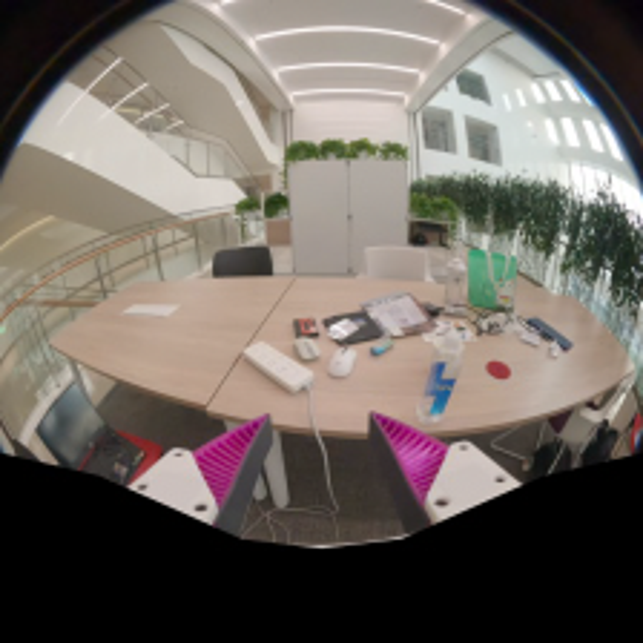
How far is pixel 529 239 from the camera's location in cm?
236.7

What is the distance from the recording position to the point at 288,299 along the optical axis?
1.140m

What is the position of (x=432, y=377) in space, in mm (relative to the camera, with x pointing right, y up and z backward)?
(218, -115, -461)

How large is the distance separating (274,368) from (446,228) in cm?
339.4

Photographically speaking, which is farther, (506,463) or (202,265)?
(202,265)

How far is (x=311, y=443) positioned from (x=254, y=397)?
1.131m

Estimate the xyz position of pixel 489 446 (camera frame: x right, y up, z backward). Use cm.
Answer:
(114.6, -87.1, -126.5)

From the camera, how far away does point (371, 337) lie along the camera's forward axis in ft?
2.648

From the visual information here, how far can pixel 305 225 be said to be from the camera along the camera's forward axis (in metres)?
3.115

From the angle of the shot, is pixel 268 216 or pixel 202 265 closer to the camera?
pixel 268 216

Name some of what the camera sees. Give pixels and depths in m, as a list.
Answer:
- table [173,351]: 0.753 m

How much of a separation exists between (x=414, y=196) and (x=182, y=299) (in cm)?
301.2

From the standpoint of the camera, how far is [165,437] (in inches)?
55.61

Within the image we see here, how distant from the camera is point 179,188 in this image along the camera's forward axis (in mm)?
3158

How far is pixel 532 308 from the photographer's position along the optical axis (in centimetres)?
100.4

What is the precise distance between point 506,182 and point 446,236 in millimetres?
1494

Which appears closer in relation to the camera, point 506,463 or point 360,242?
point 506,463

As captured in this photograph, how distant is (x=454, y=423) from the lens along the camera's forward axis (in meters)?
0.472
